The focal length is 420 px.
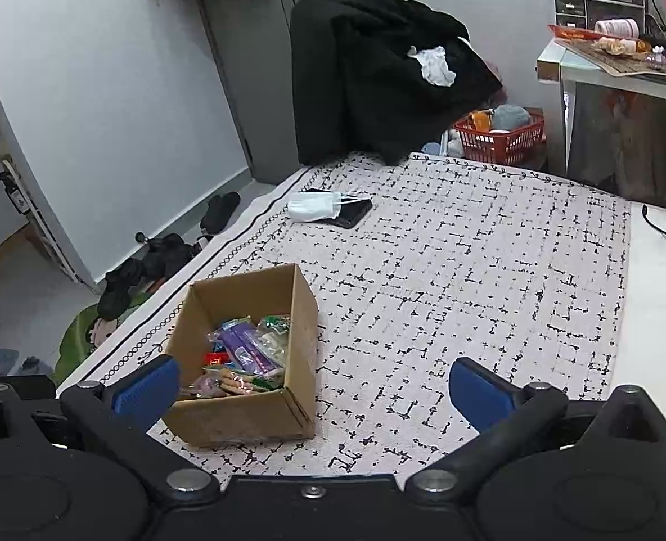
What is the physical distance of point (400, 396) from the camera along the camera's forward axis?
0.448 m

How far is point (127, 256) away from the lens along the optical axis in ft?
5.200

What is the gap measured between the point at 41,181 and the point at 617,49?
1.697 m

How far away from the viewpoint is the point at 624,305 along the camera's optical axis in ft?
1.506

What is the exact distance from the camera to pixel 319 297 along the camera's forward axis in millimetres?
613

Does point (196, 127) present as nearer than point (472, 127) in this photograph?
No

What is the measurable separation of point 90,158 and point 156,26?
0.606 m

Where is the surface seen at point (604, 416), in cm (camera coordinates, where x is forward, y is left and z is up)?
(7.1, -5.7, -3.1)

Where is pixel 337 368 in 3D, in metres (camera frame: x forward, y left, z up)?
(0.504, -0.006, -0.120)

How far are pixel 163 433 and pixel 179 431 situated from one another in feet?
0.280

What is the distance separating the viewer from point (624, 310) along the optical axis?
0.455 metres

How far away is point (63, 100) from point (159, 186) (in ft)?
1.851

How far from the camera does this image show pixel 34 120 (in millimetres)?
1129

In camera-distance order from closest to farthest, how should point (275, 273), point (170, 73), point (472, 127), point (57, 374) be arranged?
point (275, 273), point (472, 127), point (57, 374), point (170, 73)

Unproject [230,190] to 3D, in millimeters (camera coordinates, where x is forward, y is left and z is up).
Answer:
(1937, 488, 382)

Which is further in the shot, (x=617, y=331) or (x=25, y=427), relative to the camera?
(x=617, y=331)

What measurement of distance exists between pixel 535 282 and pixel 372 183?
395 mm

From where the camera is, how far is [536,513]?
4.6cm

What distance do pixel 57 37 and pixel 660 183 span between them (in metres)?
1.921

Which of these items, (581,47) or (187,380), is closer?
(187,380)

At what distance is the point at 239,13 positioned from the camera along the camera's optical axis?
4.695 feet

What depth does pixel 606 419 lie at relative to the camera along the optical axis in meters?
0.070

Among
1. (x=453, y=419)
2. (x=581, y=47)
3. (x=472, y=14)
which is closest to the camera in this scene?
(x=453, y=419)
